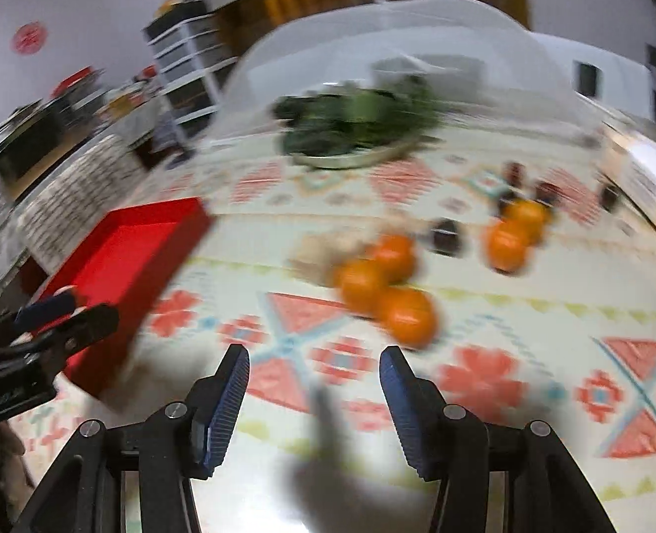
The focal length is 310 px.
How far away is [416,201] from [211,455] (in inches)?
10.13

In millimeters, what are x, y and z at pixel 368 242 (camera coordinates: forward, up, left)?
(229, 18, -30)

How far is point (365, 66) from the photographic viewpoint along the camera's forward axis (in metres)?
0.467

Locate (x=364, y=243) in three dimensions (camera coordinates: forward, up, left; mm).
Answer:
(228, 17, -28)

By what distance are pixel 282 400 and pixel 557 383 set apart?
0.164m

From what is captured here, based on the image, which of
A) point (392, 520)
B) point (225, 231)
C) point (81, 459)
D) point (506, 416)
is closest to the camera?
point (81, 459)

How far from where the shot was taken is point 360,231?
0.781 feet

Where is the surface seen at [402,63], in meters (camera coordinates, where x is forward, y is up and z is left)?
(0.440, 0.356, -0.135)

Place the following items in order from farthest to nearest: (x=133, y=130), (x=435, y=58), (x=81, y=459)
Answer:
(x=133, y=130), (x=435, y=58), (x=81, y=459)

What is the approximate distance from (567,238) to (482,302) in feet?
0.356

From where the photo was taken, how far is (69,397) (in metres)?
0.197

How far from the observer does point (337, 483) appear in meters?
0.128

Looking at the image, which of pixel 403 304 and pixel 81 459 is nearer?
pixel 81 459

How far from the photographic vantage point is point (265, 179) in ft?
1.225

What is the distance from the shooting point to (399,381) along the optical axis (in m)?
0.091

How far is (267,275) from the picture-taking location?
0.247 m

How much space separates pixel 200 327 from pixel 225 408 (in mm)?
162

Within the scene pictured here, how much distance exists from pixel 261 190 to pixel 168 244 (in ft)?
0.441

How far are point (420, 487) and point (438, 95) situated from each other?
1.383 feet

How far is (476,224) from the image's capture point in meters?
0.231

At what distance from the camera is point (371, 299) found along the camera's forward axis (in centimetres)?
17.5

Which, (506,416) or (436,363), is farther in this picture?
(436,363)

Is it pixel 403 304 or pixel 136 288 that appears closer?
pixel 403 304
